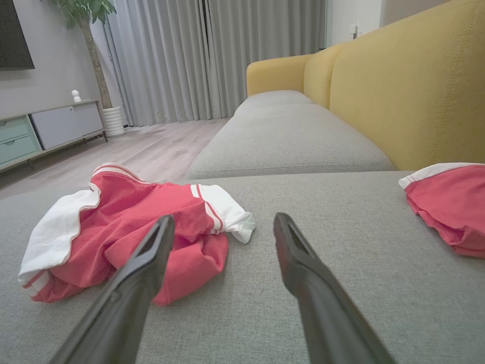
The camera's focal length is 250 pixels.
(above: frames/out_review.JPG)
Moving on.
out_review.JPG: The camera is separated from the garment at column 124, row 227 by 8.4 in.
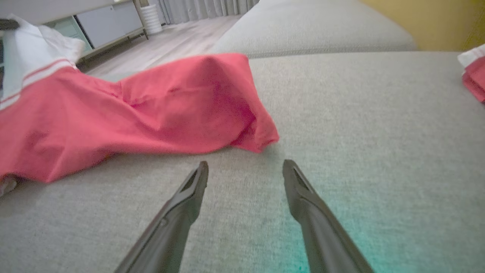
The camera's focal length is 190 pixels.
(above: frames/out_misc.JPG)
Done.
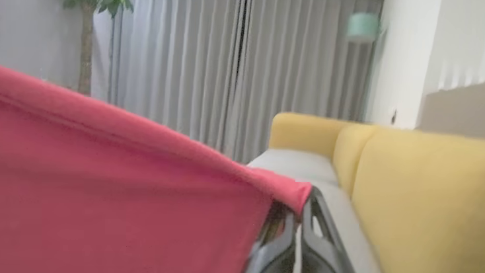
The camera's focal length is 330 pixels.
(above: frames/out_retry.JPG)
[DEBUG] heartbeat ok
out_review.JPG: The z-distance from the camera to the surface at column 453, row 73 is 20.1 in.
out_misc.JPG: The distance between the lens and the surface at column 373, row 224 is 3.9 in.
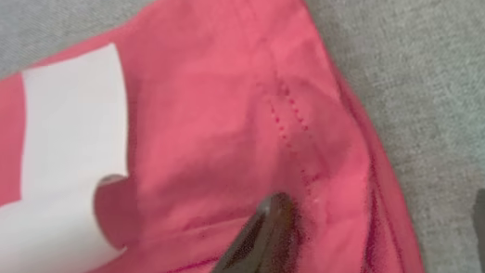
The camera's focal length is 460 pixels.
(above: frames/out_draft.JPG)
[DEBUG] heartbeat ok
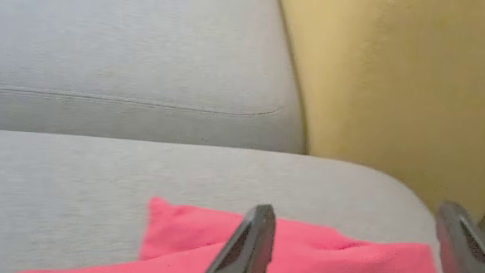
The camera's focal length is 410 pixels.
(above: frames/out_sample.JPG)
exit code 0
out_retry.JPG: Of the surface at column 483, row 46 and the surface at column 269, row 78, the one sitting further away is the surface at column 269, row 78.
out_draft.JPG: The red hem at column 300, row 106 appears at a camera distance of 4.1 in.
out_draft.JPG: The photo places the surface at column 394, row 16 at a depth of 4.7 in.
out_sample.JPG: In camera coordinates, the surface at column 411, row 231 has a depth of 13.2 in.
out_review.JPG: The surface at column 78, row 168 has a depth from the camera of 80.7 in.
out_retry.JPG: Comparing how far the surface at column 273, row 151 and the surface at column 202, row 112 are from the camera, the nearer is the surface at column 273, row 151.
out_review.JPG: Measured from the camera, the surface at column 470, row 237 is 9.0 in away.
